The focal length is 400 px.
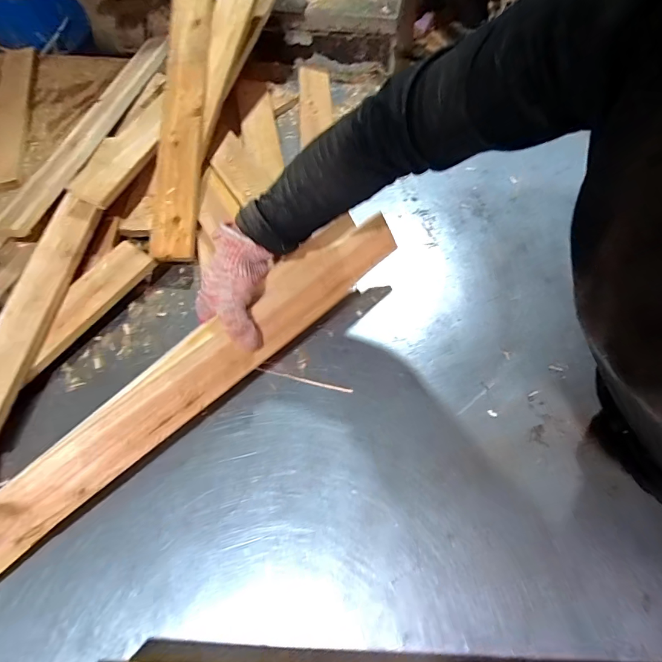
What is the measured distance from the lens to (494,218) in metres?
0.592

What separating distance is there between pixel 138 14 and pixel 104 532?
1.331 meters

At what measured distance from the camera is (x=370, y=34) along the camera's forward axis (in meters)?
0.731

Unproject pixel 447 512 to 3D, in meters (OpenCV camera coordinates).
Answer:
(0.120, 0.186, 0.417)

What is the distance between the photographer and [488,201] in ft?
1.998

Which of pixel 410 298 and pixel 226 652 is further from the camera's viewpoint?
pixel 410 298

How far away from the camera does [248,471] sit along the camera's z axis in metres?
0.451

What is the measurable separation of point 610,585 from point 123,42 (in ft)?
5.311

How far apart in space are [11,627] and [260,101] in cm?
78.6

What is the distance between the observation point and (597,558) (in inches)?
15.51

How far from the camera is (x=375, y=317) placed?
524 millimetres

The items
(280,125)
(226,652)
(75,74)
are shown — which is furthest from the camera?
(75,74)

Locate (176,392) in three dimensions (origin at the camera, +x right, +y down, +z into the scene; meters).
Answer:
(-0.160, 0.063, 0.423)

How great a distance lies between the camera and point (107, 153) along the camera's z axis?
579mm

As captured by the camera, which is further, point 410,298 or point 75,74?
point 75,74

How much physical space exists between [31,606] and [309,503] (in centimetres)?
27.5

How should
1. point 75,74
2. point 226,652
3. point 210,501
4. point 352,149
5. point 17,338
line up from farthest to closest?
point 75,74 > point 17,338 > point 210,501 > point 226,652 > point 352,149

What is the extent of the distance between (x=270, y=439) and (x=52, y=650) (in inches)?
10.21

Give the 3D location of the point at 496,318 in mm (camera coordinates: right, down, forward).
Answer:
(219, -18, 518)

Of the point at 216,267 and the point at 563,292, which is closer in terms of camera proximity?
the point at 216,267

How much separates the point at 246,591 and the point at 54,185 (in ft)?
1.858

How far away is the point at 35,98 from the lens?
0.790 metres

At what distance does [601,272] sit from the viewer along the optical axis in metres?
0.219
